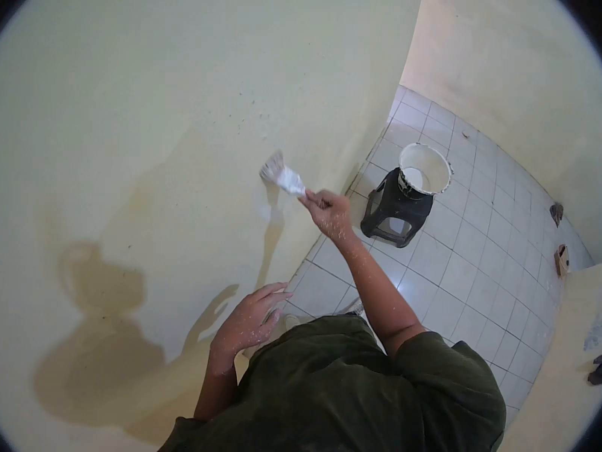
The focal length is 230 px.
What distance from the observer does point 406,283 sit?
1398mm

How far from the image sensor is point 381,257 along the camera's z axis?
1493mm

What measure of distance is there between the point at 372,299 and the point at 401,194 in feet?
2.890

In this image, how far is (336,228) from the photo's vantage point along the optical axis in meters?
0.462

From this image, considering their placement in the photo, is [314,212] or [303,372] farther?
[314,212]

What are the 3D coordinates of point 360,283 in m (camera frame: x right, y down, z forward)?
(0.120, 0.113, 0.441)

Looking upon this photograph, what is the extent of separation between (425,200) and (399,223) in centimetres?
44.9

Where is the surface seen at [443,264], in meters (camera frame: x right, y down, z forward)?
(1.030, 0.266, 1.428)

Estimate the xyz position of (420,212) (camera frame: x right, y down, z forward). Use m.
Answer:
(0.664, -0.081, 1.164)

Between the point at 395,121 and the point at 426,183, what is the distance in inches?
38.08

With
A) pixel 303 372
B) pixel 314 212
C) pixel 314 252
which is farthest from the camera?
pixel 314 252

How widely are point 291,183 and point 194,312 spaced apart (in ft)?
1.149

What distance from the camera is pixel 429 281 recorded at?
4.570ft

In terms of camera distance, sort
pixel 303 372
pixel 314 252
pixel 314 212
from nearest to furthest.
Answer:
pixel 303 372 → pixel 314 212 → pixel 314 252

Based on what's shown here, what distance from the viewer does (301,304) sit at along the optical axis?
56.24 inches

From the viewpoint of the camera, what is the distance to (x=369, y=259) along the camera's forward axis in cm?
44.7

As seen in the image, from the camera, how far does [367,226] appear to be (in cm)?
151.5

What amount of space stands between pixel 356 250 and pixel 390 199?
850 mm

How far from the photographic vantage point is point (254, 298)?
0.403 m

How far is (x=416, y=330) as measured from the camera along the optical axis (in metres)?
0.380

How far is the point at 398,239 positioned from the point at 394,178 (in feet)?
1.449

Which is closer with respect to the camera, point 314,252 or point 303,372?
point 303,372
